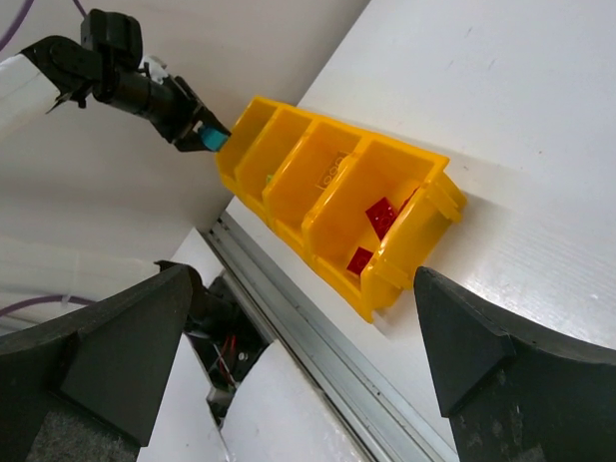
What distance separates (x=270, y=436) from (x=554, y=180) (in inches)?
16.25

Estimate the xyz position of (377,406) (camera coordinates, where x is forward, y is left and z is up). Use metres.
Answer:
(0.399, -0.071, -0.179)

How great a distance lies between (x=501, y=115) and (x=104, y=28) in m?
0.504

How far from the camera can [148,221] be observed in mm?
780

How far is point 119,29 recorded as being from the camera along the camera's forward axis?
505 mm

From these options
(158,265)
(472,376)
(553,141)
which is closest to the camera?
(472,376)

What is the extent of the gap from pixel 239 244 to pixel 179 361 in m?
0.222

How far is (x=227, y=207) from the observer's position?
0.848 m

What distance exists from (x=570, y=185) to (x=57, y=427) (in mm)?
411

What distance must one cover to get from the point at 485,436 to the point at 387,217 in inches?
15.02

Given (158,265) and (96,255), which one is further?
(158,265)

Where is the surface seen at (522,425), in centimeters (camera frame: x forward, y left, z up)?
(7.0, -3.9, -3.6)

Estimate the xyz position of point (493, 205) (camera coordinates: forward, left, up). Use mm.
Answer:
(398, -191, 27)

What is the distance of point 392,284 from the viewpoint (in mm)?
397

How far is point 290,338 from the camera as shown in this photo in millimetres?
528

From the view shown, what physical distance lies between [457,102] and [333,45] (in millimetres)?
428

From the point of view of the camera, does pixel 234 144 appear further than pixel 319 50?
No

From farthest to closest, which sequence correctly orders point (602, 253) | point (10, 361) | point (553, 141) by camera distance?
point (553, 141), point (602, 253), point (10, 361)

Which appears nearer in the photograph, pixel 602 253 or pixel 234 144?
pixel 602 253

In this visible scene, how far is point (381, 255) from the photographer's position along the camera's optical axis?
0.371m

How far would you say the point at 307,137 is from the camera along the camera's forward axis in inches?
21.57

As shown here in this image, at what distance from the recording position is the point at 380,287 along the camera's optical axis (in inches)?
15.52

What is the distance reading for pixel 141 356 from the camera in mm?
110
